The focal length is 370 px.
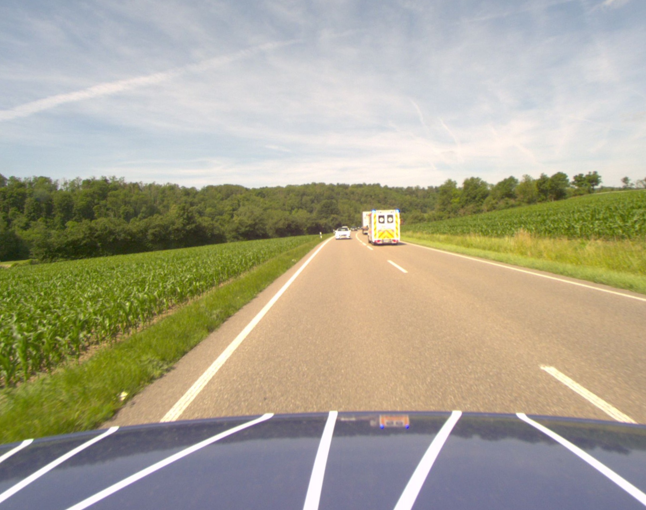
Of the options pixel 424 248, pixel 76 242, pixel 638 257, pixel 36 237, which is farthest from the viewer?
pixel 76 242

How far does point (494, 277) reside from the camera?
35.2ft

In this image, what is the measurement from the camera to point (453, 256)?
58.0ft

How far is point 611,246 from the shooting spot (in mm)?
13700

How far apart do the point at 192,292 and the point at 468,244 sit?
17.2 m

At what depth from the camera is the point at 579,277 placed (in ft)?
31.1

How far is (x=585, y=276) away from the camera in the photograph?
31.0 ft

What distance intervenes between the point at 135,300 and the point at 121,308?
557mm

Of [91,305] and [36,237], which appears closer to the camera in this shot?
[91,305]

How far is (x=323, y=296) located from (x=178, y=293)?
5063mm

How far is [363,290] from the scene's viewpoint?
9.37 metres

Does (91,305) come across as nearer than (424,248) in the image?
Yes

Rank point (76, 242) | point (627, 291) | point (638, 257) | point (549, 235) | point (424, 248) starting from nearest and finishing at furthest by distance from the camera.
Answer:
point (627, 291) < point (638, 257) < point (549, 235) < point (424, 248) < point (76, 242)

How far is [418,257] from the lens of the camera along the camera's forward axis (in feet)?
58.3

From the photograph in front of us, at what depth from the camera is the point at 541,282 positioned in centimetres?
958

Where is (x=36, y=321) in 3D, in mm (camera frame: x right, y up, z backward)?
(-6803, -1555, -9065)

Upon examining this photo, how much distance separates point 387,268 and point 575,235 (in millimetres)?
9533

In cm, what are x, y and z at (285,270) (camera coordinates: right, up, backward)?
(-136, -54, -1355)

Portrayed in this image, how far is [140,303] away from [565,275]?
1161 cm

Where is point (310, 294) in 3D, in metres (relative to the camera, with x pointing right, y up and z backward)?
(-0.30, -0.96, -9.18)

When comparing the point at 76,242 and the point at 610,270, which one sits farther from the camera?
the point at 76,242

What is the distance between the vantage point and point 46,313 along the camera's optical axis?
10.00 metres

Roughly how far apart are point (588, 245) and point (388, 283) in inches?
365
